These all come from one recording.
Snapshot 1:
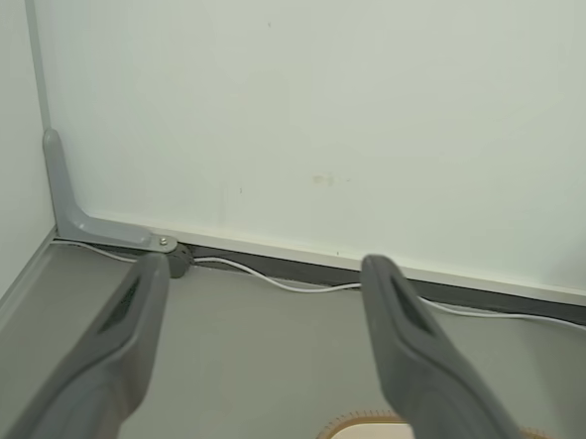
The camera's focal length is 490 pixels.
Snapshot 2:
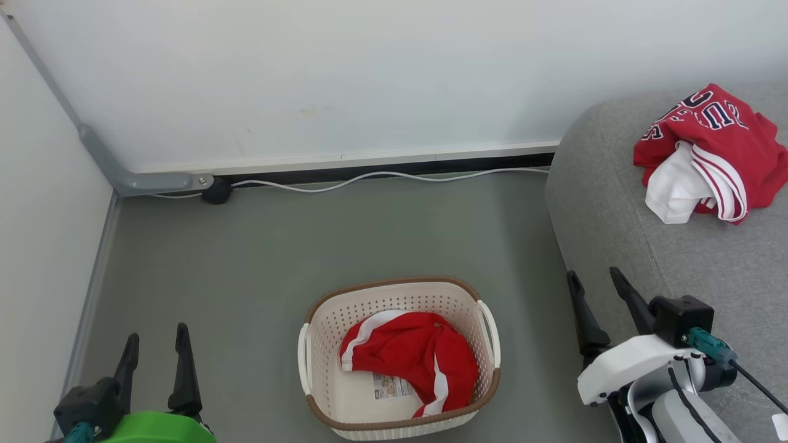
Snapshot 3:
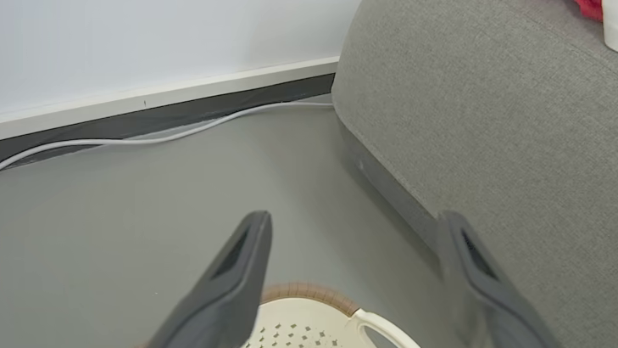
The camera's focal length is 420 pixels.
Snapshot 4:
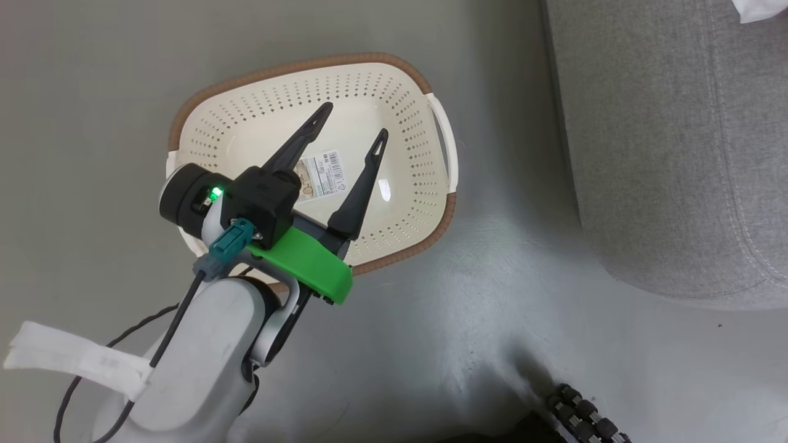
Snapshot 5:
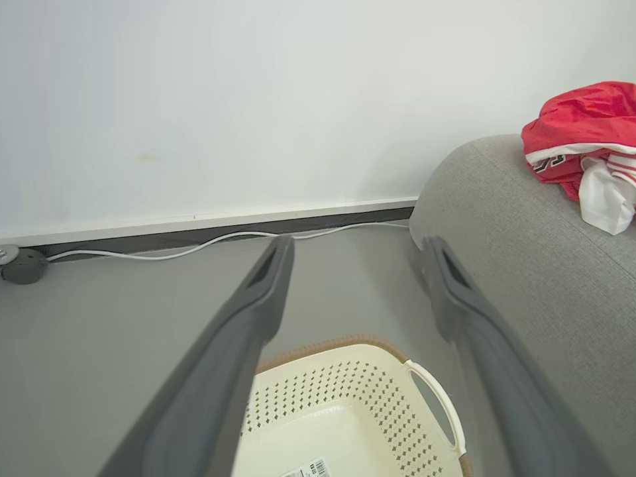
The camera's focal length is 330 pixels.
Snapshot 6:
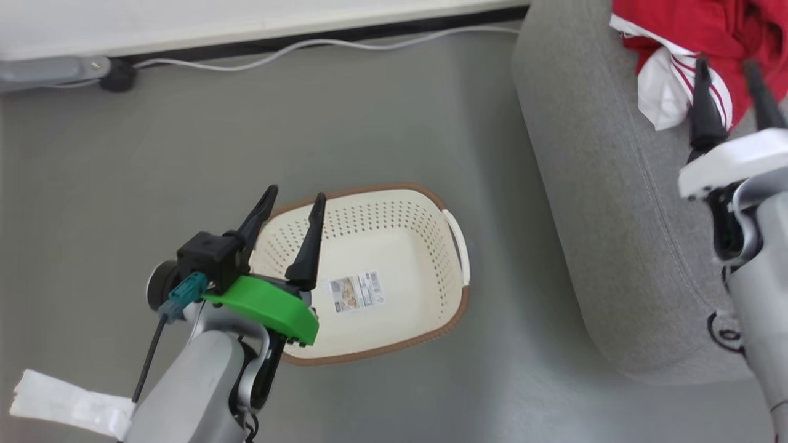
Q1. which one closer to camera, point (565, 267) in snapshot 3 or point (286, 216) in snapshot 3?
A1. Point (565, 267) in snapshot 3

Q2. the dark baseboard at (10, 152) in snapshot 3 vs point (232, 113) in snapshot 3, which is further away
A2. Point (232, 113) in snapshot 3

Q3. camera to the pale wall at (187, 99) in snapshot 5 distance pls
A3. 46 cm

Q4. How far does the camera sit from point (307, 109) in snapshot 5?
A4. 53 cm

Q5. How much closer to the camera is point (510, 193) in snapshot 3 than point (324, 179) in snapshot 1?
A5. 36 cm

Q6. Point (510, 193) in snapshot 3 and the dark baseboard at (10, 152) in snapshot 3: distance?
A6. 51 cm

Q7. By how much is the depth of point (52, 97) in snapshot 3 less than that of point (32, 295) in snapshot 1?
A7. 19 cm

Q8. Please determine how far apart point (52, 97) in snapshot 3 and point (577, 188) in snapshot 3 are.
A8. 52 cm

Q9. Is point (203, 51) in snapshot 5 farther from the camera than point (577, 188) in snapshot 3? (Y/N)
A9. Y

